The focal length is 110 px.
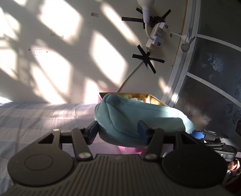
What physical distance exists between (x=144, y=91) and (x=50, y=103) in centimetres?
51.5

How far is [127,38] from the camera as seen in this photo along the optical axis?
457 millimetres

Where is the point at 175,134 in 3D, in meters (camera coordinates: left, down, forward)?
(-0.048, 0.031, 0.081)

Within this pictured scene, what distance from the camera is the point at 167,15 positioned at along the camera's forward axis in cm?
47.2

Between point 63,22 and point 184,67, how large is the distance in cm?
72.6

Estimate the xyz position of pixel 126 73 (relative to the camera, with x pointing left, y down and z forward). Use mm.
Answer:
(-46, -117, 545)

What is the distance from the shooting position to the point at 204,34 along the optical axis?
1.540 ft

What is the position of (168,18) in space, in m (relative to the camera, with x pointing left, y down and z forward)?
(-0.299, -0.461, 0.484)

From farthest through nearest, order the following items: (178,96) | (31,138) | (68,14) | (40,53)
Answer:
1. (178,96)
2. (40,53)
3. (68,14)
4. (31,138)

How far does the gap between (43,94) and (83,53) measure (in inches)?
9.71

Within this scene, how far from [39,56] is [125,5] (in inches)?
16.46

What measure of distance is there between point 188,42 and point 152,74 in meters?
0.28

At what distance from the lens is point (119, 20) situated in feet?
1.32

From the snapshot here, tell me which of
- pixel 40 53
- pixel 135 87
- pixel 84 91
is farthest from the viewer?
pixel 135 87

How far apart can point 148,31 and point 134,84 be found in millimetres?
292

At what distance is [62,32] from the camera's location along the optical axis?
333mm

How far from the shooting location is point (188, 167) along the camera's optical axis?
44 millimetres

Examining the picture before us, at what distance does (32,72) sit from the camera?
0.35 meters

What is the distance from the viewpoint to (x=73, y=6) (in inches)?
11.73

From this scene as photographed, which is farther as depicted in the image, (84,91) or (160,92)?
(160,92)

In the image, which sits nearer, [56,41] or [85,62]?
[56,41]

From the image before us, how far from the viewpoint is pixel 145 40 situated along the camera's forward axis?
50.0 cm

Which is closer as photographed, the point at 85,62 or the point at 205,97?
the point at 85,62
